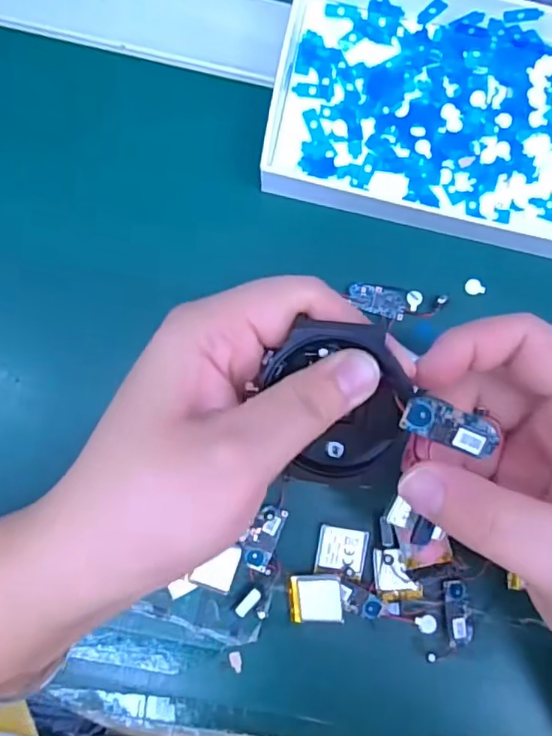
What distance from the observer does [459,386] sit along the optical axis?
0.200m

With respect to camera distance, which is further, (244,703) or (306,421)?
(244,703)

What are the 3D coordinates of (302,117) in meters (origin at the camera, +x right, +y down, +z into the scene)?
(0.013, -0.115, 0.273)

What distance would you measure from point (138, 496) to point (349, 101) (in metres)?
0.209

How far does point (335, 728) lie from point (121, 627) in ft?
0.341

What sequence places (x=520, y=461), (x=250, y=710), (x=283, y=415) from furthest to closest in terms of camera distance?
(x=250, y=710), (x=520, y=461), (x=283, y=415)

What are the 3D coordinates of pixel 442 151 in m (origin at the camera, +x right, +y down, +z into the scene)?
(0.078, -0.100, 0.272)

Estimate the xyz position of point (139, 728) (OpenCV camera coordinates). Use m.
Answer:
(-0.059, 0.156, 0.247)

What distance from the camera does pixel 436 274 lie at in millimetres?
271

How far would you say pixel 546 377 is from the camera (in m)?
0.177

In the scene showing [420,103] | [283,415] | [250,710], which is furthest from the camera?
[420,103]

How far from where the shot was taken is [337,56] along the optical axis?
0.907 ft

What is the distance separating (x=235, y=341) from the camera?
0.175 meters

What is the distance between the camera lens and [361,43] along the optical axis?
0.277 meters

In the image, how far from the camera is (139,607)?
0.252 metres

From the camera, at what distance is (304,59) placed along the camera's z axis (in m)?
0.276

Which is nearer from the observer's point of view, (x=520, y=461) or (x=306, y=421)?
(x=306, y=421)

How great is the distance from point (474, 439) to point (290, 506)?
0.368 ft

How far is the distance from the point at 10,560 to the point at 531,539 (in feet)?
0.490

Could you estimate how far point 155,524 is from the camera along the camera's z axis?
0.156 m

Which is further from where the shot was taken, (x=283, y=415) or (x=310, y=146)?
(x=310, y=146)

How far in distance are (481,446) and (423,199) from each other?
149 millimetres

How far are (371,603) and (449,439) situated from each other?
11.5 cm
